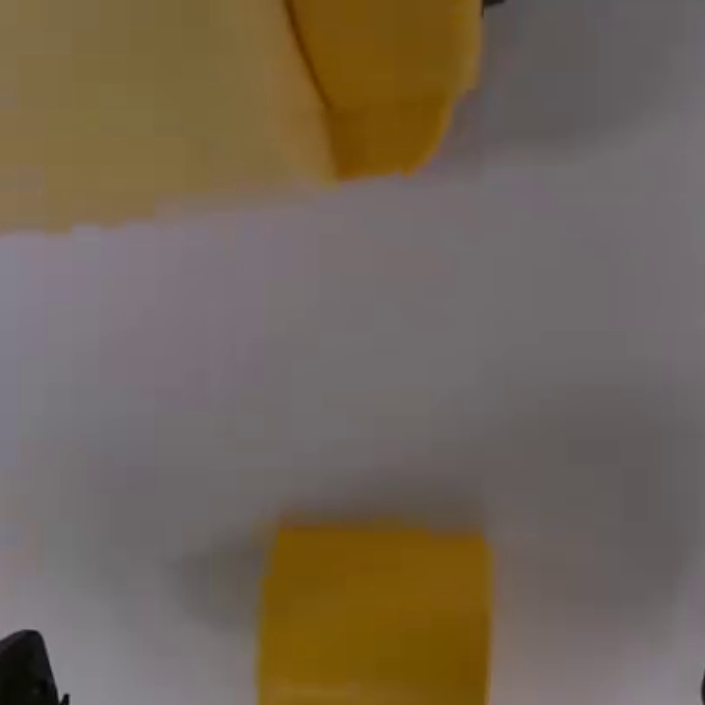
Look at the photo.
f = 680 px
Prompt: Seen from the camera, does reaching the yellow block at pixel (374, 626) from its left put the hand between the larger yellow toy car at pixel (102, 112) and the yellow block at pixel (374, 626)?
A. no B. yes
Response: B. yes

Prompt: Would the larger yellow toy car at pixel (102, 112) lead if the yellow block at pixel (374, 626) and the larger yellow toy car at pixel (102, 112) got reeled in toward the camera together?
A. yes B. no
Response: A. yes

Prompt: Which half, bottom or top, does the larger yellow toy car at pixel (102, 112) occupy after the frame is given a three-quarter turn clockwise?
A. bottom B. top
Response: A. bottom

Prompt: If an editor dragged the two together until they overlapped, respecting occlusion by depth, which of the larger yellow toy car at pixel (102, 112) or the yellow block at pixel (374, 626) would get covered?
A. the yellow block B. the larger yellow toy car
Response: A. the yellow block

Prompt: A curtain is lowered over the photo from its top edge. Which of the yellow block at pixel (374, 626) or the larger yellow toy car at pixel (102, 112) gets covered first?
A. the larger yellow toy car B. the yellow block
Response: A. the larger yellow toy car

